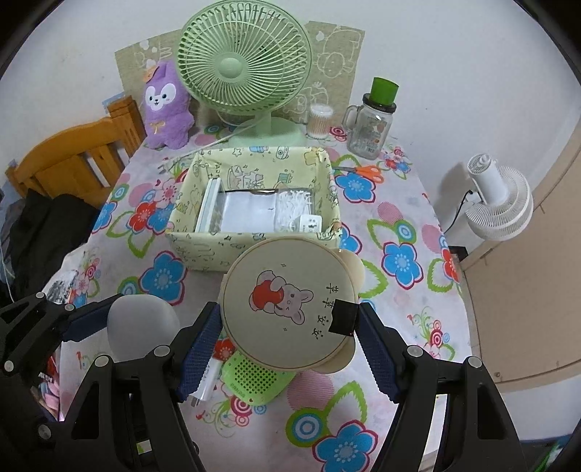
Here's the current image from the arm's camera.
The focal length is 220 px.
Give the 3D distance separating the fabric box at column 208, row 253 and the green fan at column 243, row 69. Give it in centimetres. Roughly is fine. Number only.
25
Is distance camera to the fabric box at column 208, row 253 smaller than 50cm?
yep
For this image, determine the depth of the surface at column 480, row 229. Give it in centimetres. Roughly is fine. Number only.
51
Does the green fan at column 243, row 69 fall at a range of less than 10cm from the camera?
nope
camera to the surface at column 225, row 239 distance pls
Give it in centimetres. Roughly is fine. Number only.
23
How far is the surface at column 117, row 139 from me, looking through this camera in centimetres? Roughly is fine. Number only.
44
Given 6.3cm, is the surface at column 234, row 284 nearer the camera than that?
nope
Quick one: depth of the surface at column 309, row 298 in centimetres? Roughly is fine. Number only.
11
